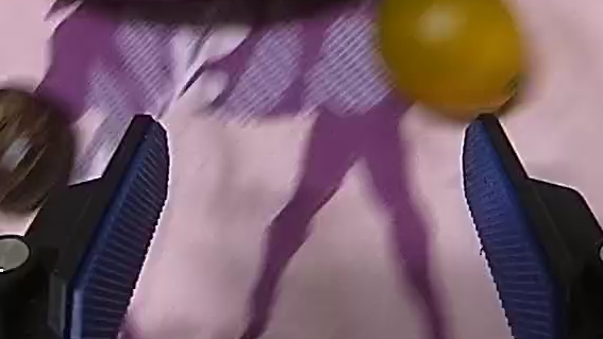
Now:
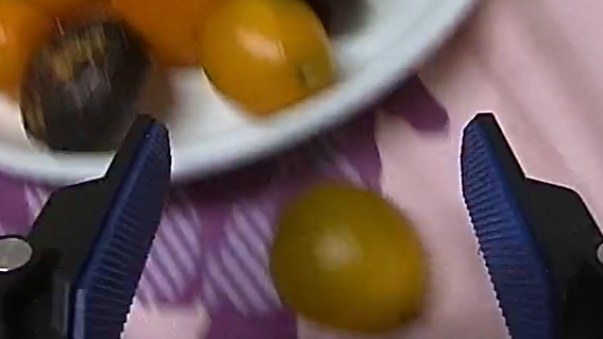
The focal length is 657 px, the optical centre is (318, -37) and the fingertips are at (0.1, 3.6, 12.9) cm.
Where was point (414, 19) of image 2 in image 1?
out of view
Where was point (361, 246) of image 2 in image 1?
[465, 15]
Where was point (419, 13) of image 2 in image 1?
out of view
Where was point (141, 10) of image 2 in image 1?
out of view
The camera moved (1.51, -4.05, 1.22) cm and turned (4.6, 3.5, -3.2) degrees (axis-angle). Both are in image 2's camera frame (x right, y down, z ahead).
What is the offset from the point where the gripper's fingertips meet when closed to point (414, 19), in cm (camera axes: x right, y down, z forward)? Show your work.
In image 1: out of view, so can't triangulate
Depth: about 20.9 cm
Right of the camera = (x - centre x) * depth / focal length = (414 - 318) * 20.9 / 657 = 3.1 cm
Down from the camera = (y - centre y) * depth / focal length = (19 - (-37)) * 20.9 / 657 = 1.8 cm
From the fingertips = (right, down, depth) - fingertips = (3.1, 1.8, 20.9) - (0.1, 3.6, 12.9) = (3.0, -1.8, 8.0) cm
If I closed now, would that point be between the fingertips? no
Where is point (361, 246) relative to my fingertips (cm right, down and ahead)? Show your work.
In image 1: (465, 15)
Lens distortion: too large to triangulate
Depth: about 14.1 cm
Right of the camera: about 1.0 cm
Down from the camera: about 6.5 cm
From the fingertips = (right, down, depth) - fingertips = (1.0, 6.5, 14.1) - (0.1, 3.6, 12.9) = (0.9, 2.9, 1.2) cm
If I closed now, would that point be between the fingertips? no
